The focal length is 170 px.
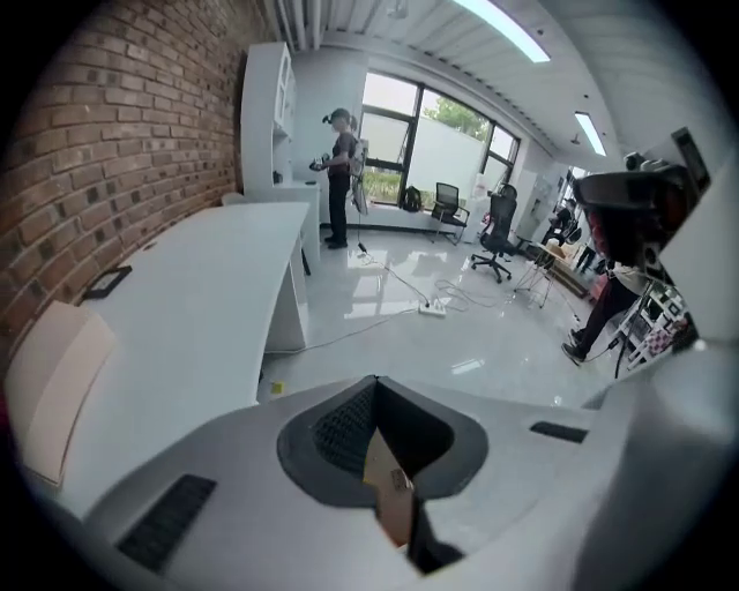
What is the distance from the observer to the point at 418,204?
9.609 feet

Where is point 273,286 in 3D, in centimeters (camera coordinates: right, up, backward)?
(-17.3, 0.5, -27.3)

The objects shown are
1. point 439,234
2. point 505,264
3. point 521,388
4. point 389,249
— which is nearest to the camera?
point 521,388

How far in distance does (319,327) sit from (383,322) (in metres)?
0.46

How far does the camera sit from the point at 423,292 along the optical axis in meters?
1.65

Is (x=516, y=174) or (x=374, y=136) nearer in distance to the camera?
(x=374, y=136)

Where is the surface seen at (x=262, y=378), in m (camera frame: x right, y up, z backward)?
(-0.597, -0.474, -0.780)

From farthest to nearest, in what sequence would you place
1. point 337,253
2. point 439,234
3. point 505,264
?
point 439,234
point 505,264
point 337,253

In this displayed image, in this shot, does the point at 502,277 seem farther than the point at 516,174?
No

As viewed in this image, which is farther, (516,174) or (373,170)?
(516,174)

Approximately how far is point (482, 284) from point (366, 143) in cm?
213.2

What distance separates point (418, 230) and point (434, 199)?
750 mm

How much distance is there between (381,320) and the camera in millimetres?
1275

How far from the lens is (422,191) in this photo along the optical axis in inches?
117.91

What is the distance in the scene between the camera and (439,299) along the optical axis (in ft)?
5.25

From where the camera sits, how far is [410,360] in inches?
40.42

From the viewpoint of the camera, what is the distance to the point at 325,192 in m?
2.31

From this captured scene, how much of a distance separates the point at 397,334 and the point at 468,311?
0.80 metres

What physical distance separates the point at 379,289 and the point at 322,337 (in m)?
0.72

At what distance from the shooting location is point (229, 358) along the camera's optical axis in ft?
0.53

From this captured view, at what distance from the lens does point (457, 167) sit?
9.272 ft

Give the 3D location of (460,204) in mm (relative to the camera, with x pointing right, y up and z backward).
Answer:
(1862, 1846, -3324)

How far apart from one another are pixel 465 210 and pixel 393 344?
2936 mm
